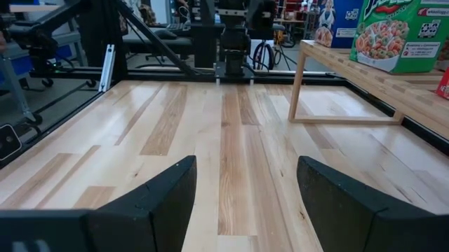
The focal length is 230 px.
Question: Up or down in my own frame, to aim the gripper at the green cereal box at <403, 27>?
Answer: Up

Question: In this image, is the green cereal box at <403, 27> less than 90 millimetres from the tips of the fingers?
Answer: No

